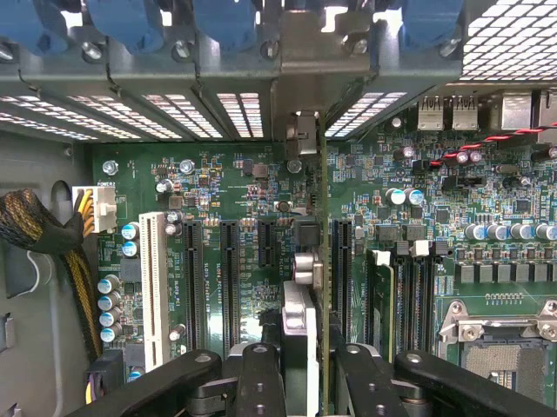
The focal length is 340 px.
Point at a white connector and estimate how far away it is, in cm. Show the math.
Position in the image: (103, 195)
Edge pixels: (94, 186), (94, 232)
Size in the image = 232 - 186 = 46 px
True size: about 2.3 cm
Depth = focal length * true size / size in the image = 340 * 2.3 / 46 = 17.0 cm
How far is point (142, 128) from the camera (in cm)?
14.4
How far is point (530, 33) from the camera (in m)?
0.104
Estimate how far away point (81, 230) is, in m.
0.147
